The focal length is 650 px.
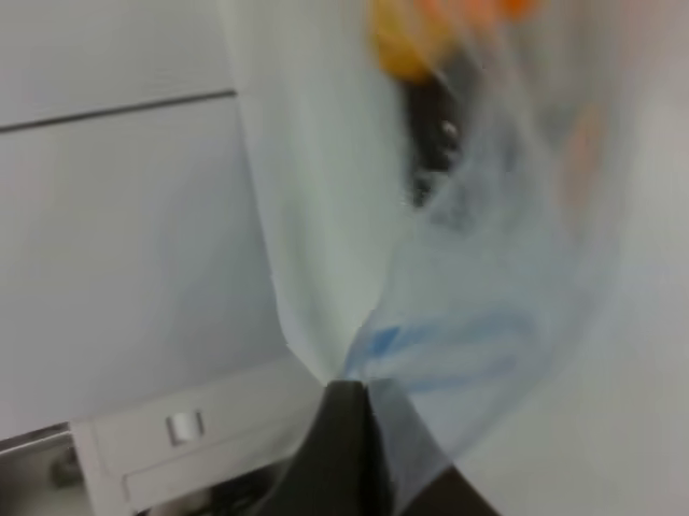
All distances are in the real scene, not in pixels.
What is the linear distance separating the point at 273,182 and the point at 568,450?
48.9 centimetres

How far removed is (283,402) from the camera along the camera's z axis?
1.607 m

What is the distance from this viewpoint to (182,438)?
1.537 meters

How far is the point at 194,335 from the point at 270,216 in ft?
0.752

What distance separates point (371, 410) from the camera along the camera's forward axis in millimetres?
103

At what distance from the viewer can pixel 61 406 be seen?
880 millimetres

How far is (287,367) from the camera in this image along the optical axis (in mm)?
1586

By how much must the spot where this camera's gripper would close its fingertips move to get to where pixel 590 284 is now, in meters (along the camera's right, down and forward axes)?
(0.112, -0.018, 0.190)

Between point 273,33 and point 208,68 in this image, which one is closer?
point 273,33

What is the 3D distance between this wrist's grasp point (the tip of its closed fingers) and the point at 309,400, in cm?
155.5

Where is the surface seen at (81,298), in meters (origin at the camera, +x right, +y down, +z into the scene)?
(-0.341, 0.050, 0.848)

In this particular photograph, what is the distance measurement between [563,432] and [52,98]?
0.662m

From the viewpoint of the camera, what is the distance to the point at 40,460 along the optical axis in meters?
3.051

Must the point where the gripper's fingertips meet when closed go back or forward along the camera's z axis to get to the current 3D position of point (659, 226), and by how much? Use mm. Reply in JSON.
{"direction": "forward", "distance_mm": 141}

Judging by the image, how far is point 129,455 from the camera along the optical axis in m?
1.493

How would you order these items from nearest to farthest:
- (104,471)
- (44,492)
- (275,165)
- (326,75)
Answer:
(326,75)
(275,165)
(104,471)
(44,492)

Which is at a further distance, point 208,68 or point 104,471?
point 104,471

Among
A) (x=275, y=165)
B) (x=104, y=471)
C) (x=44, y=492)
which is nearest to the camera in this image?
(x=275, y=165)

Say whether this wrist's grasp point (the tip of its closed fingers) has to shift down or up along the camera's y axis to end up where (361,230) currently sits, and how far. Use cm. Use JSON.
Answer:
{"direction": "up", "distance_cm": 5.4}

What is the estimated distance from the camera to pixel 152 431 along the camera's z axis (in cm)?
150.2

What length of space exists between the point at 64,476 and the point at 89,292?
2.667 m

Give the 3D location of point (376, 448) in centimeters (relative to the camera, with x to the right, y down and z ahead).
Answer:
(0.4, 2.8, 9.5)

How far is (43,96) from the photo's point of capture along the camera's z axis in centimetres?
75.0

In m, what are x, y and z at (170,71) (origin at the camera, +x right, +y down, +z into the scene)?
(-0.216, -0.231, 0.810)

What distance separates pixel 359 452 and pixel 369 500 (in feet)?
0.040

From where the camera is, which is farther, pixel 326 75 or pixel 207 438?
pixel 207 438

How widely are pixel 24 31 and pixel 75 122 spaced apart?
0.110 meters
